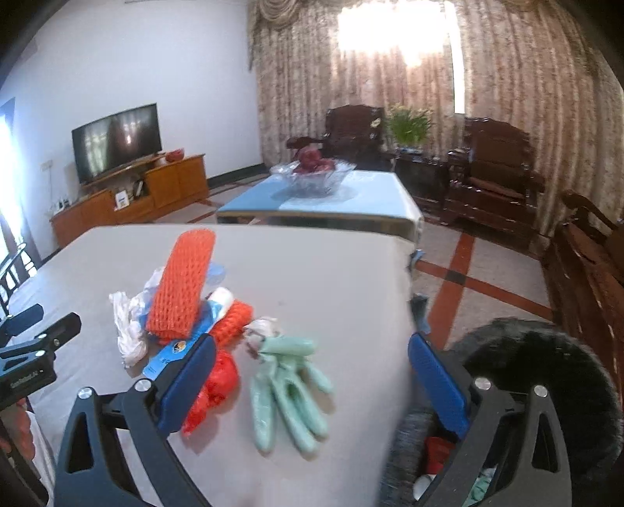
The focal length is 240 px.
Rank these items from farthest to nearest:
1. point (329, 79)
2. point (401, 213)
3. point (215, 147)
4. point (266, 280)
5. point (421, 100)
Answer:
point (215, 147) → point (329, 79) → point (421, 100) → point (401, 213) → point (266, 280)

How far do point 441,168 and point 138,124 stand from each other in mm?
3255

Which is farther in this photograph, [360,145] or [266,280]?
[360,145]

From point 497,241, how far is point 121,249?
7.220 ft

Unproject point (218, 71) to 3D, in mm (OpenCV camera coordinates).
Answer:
(-1404, -2932, 2492)

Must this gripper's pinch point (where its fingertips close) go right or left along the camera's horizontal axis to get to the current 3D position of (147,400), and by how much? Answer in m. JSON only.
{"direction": "left", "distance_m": 0.054}

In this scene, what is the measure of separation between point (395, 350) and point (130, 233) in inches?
32.13

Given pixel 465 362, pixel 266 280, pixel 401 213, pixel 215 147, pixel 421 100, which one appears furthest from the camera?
pixel 215 147

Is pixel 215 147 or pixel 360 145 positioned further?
pixel 215 147

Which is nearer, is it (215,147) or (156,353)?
(156,353)

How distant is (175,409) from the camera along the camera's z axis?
0.063 metres

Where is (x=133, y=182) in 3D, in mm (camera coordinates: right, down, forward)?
(-2204, -1037, 2210)

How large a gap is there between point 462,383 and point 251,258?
39.4 cm

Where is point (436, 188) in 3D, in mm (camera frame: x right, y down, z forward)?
(1127, -702, 1882)

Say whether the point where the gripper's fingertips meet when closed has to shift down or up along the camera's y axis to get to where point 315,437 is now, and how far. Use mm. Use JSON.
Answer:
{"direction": "down", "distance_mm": 109}

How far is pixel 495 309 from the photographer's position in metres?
0.906

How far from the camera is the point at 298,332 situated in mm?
272

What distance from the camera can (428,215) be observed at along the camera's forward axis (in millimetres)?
1884

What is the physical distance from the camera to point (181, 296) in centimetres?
21.9

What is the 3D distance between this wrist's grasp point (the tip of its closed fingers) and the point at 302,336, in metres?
0.145

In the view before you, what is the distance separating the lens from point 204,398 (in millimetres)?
170

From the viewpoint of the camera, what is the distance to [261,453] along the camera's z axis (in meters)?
0.153

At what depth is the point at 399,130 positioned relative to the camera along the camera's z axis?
175.5cm

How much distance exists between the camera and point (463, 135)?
1758 millimetres

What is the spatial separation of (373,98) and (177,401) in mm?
3027

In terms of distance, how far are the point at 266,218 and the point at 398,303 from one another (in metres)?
0.469

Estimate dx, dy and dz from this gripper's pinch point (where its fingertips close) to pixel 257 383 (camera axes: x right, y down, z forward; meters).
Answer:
(-0.051, 0.071, 0.068)
